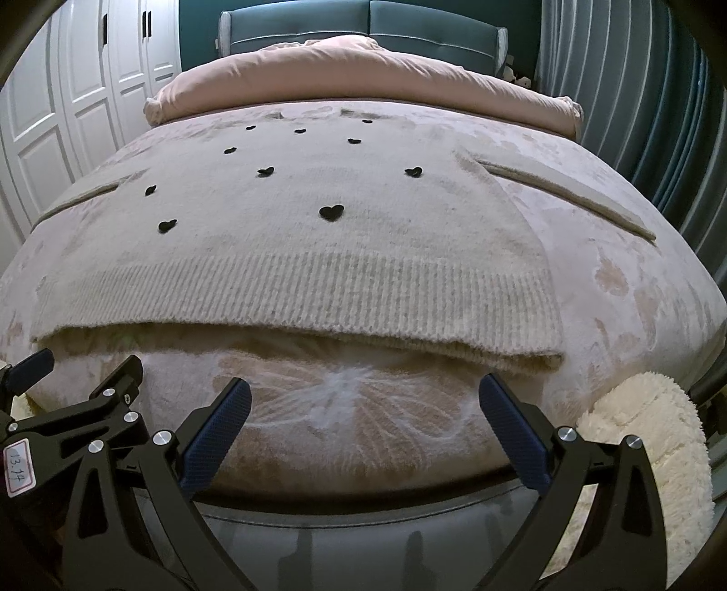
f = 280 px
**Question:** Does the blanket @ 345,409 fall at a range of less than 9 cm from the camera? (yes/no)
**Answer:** no

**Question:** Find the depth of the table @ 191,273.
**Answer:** I don't see the table anywhere in the frame.

